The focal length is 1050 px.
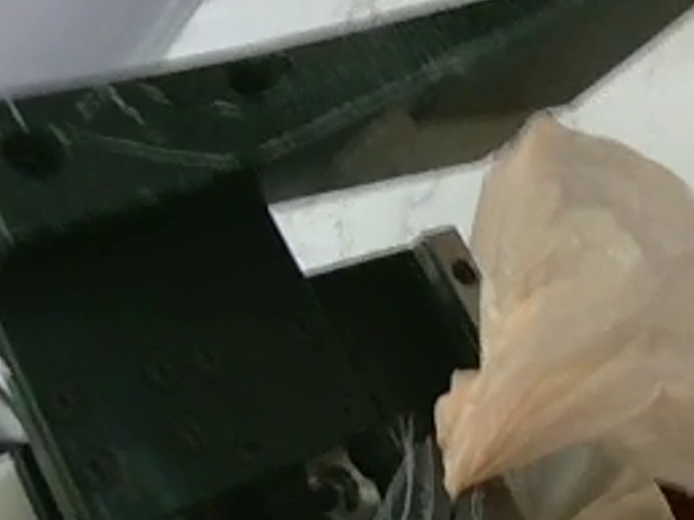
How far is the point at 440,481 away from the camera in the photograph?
126mm

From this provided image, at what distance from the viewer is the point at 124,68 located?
0.779 meters

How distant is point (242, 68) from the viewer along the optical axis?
0.510ft

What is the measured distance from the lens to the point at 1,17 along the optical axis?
28.46 inches

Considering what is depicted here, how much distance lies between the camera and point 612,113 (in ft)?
1.930

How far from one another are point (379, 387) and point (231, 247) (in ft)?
0.120

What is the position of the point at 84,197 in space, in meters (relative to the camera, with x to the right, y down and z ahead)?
(-0.034, -0.008, 0.143)

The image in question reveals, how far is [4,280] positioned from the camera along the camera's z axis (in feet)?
0.473

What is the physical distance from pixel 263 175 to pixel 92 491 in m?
0.051

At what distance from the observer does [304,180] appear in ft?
0.544

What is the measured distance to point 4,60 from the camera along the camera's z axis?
2.431 ft

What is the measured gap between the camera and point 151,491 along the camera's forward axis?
5.57 inches

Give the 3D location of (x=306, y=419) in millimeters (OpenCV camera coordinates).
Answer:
(-6, 24, 155)

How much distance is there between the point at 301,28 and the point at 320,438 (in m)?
0.573

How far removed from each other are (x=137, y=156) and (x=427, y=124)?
0.153 ft

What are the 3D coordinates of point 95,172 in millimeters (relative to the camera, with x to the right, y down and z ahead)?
(-33, -11, 145)

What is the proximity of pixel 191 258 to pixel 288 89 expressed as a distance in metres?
0.028
